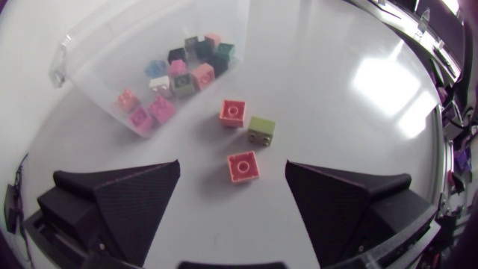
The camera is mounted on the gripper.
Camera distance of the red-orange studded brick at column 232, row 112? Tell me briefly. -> About 23.4 centimetres from the camera.
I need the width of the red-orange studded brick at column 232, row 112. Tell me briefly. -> The red-orange studded brick at column 232, row 112: about 3.2 centimetres.
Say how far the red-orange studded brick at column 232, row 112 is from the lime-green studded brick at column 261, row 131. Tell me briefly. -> Best guess: 5.5 centimetres.
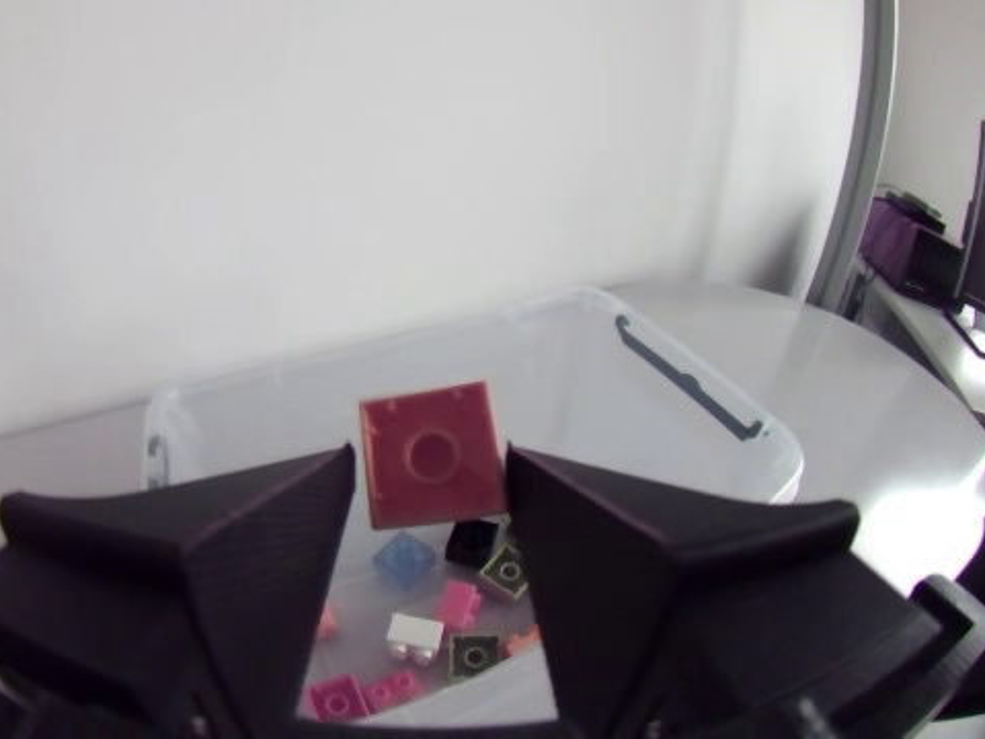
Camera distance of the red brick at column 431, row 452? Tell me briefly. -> About 10.4 centimetres from the camera.
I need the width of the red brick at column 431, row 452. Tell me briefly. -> The red brick at column 431, row 452: about 3.1 centimetres.
